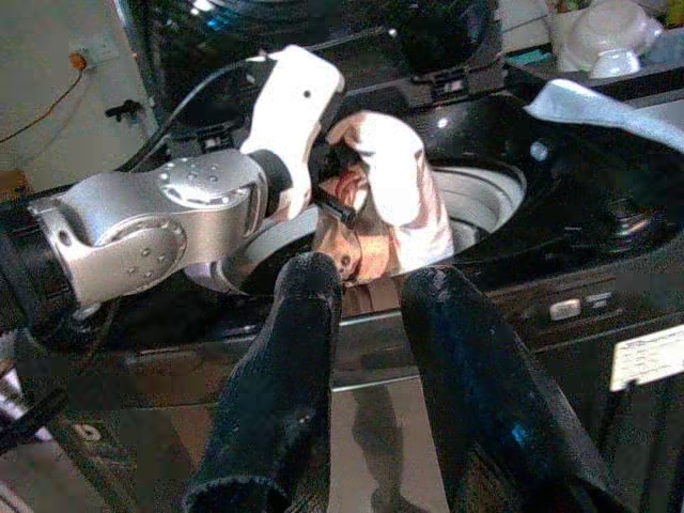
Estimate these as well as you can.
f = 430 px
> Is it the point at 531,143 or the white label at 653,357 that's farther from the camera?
That's the point at 531,143.
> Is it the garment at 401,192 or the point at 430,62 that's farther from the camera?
That's the point at 430,62.
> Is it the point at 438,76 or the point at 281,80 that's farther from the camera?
That's the point at 438,76.
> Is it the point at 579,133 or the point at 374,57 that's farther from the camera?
That's the point at 374,57.
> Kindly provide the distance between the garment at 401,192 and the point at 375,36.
0.296 meters or so.
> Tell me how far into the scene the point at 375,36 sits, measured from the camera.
Depth: 0.527 meters.
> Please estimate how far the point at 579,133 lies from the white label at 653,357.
My estimate is 0.219 meters.
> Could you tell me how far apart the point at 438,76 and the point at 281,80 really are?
Looks like 0.326 meters.
